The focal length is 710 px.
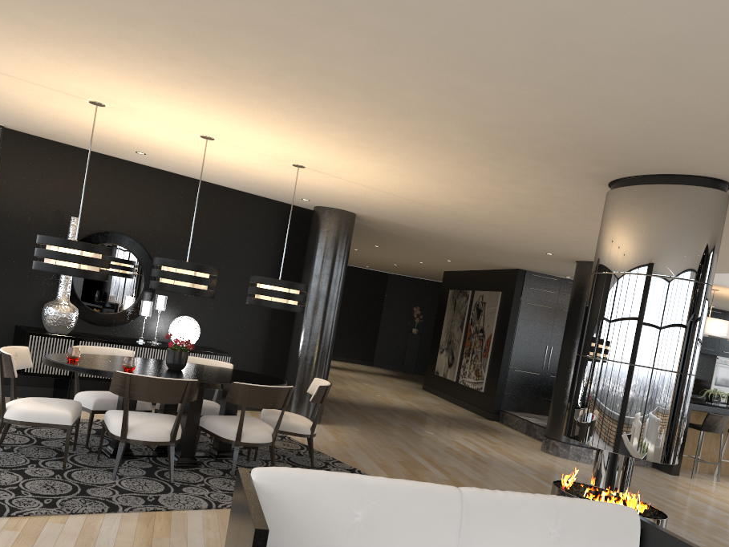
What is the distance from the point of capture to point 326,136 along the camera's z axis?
5.29 metres

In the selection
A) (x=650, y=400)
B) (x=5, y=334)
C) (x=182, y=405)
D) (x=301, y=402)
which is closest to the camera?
(x=650, y=400)

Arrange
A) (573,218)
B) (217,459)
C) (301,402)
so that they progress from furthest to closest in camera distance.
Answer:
(301,402)
(573,218)
(217,459)

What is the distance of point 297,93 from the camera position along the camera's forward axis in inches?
171

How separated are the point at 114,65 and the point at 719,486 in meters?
9.07

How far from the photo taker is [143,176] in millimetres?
8193

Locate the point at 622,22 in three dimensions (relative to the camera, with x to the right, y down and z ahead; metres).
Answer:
(0.95, -0.92, 2.69)

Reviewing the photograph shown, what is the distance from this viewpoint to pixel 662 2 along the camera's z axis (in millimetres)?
2492

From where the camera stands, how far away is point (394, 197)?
741cm

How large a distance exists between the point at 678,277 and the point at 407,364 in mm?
15746

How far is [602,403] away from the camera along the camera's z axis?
466cm

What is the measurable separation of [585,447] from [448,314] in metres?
6.11

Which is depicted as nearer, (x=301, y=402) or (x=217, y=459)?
(x=217, y=459)

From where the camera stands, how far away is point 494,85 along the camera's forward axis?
3.59 m

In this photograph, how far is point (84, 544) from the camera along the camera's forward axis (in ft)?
12.5

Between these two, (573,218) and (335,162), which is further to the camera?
(573,218)

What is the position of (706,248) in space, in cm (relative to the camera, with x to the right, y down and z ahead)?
(217, -16, 450)

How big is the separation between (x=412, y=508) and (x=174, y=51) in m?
2.71

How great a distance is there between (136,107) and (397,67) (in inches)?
104

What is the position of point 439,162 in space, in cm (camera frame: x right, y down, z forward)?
(57, -83, 546)

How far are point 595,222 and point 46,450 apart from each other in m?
5.23

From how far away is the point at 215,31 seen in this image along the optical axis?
3.56 meters

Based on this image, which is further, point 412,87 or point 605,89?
point 412,87
